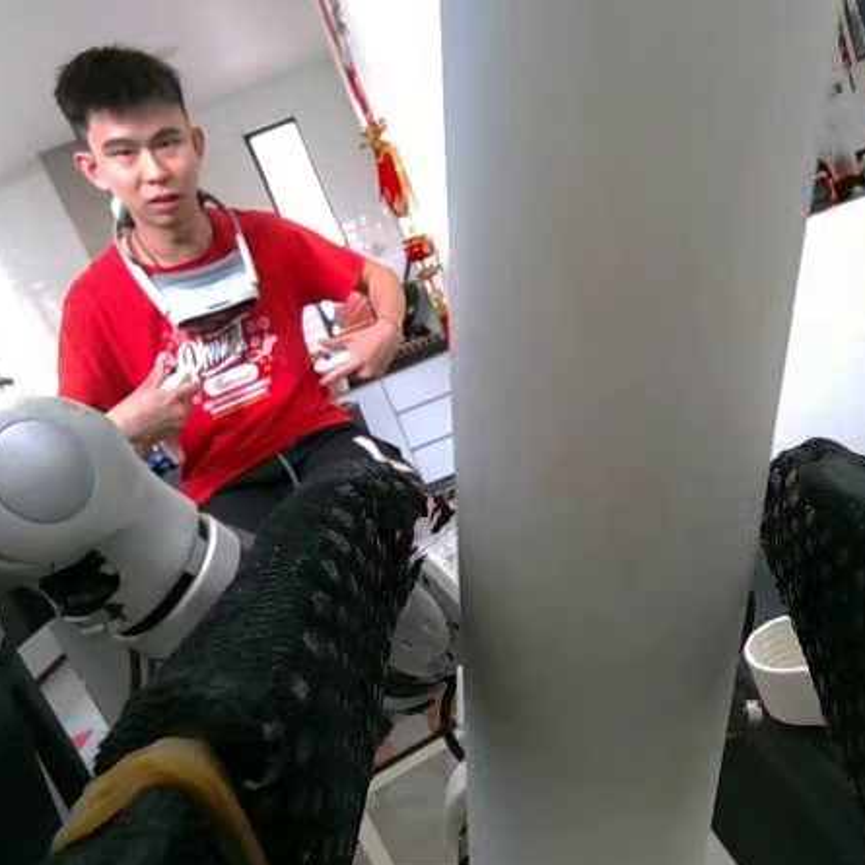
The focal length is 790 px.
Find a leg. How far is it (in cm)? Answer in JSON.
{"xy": [628, 486], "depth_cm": 7.4}
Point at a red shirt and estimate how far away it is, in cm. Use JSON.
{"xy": [212, 333], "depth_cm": 112.8}
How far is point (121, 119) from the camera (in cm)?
97.7
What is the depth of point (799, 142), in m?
0.07
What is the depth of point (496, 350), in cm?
7.4
